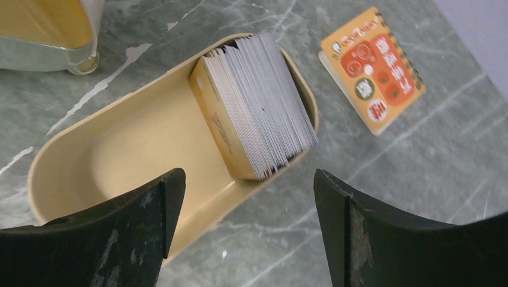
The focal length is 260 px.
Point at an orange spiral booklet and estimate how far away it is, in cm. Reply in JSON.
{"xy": [362, 55], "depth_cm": 25.2}
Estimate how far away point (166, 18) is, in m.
0.21
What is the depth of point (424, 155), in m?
0.29
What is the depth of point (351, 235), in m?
0.09
